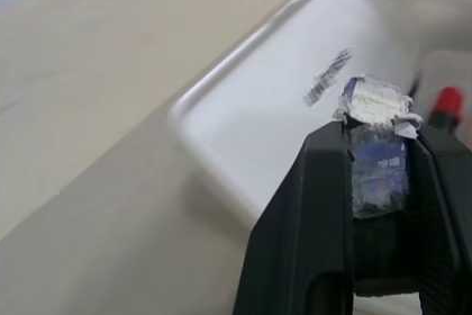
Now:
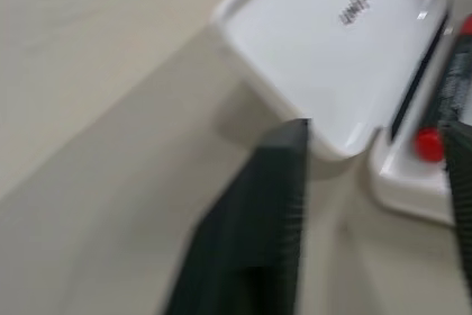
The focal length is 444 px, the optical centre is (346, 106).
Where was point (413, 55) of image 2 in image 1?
hidden
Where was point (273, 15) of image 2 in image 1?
[235, 102]
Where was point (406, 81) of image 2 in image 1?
hidden
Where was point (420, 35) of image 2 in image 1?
hidden
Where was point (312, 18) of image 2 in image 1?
[276, 101]
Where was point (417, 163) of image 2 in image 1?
hidden
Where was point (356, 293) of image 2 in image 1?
out of view
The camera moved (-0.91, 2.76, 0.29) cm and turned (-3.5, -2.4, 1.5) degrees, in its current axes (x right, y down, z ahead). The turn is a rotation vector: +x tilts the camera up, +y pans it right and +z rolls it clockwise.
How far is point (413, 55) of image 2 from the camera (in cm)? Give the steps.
Match in image 1: hidden, so can't triangulate
Depth by eye ≈ 25.6 cm
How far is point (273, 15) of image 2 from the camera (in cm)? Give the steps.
Match in image 1: (235, 102)
Lens distortion: small
Corrected for the turn = (235, 102) rotated by (3.5, 2.4, -1.5) degrees = (254, 78)
Shift in y = 78 - 15 = 63 px
Pixels from centre = 78 - 106 = -28 px
Depth = (focal length × move down - pixels from centre × move ahead) / shift = (444 × 2.76 - (-28) × 0.29) / 63 = (1225.44 - (-8.12)) / 63 = 1233.56 / 63 = 19.6 cm
